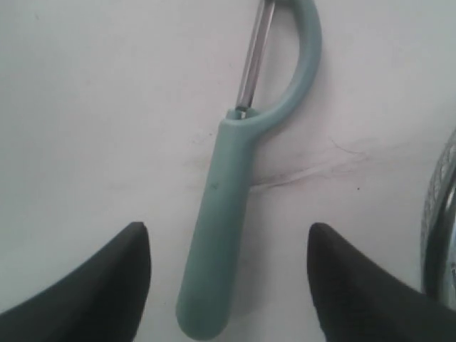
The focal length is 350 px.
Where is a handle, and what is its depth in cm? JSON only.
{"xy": [209, 274], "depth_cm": 14.8}
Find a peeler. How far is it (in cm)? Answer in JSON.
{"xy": [204, 297], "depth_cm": 14.9}
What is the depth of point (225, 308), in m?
0.153
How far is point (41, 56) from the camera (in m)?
0.150
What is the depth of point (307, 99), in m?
0.155
